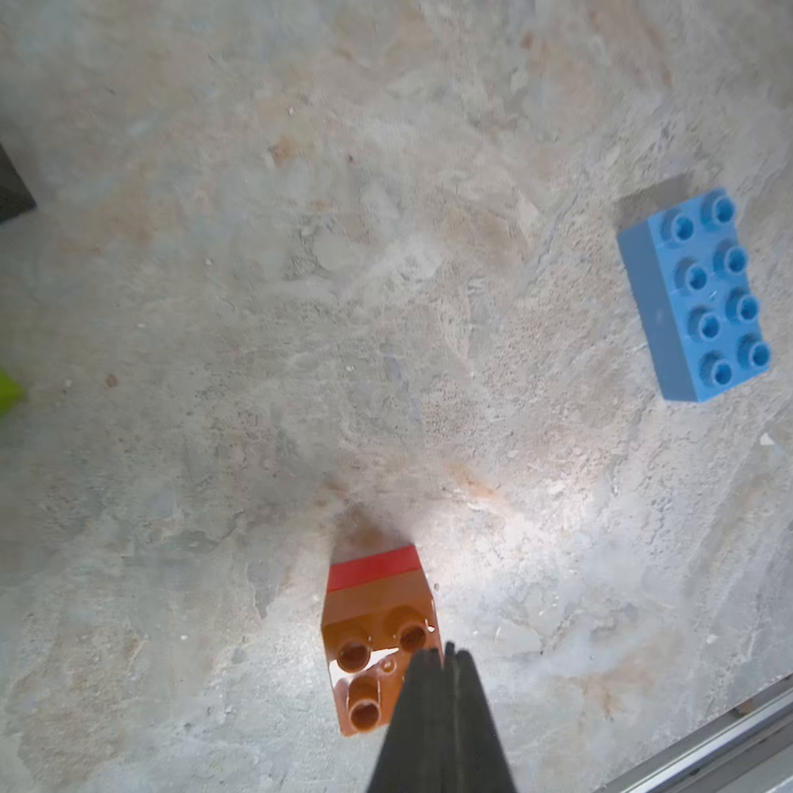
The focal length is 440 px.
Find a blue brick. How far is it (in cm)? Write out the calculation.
Pixel: (686, 260)
Opposite edges: (672, 208), (725, 390)
Apparent size = sqrt((725 - 672)^2 + (390 - 208)^2) = 190 px
Actual size ≈ 6.0 cm
Depth = focal length * actual size / apparent size = 440 * 6.0 / 190 = 13.9 cm
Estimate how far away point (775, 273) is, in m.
0.176
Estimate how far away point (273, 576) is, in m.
0.149
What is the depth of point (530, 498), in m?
0.164
